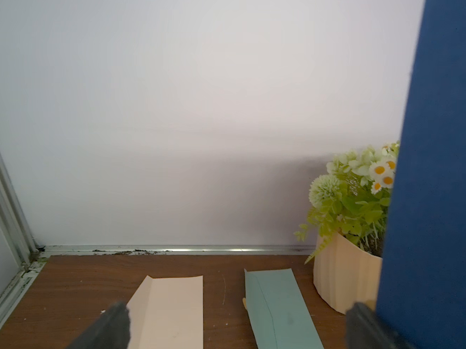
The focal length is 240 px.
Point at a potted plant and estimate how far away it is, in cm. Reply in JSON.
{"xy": [350, 194], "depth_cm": 39.1}
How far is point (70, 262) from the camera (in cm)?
53.5
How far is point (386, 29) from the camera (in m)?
0.43
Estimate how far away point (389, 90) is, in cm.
48.0
